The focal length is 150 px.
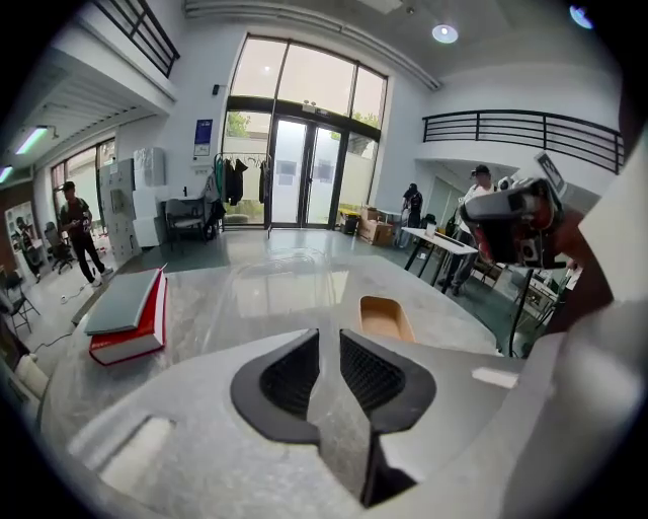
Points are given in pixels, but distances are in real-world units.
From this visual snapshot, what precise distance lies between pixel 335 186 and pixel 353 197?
0.608m

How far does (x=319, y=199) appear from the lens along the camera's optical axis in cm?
345.4

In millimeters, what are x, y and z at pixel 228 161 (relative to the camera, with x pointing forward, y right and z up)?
(2072, -1651, 1571)

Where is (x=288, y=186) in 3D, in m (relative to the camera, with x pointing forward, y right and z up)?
(3.067, -0.827, 1.485)

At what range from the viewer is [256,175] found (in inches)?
107.29

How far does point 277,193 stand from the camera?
10.019ft

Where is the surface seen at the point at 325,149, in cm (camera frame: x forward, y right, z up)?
(299.7, -2.4, 234.3)

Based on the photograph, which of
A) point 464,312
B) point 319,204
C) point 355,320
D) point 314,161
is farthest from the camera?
point 319,204

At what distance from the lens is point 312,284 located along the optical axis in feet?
1.593

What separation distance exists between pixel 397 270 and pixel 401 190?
4004 millimetres

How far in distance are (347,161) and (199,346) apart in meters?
3.983

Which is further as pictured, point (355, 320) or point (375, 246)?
point (375, 246)

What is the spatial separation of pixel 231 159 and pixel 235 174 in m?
0.312

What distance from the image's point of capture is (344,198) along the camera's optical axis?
3.679 m

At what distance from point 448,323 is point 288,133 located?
3.655 metres

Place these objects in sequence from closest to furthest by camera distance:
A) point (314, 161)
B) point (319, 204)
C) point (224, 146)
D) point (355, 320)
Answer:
1. point (355, 320)
2. point (224, 146)
3. point (314, 161)
4. point (319, 204)

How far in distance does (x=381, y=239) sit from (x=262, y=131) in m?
3.373

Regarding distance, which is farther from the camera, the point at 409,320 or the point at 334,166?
the point at 334,166

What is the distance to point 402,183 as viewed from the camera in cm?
370.4

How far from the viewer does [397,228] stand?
3598 mm

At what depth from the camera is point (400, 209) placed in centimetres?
400.4

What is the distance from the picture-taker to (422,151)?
329.3 centimetres

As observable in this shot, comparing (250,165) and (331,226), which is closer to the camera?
(250,165)
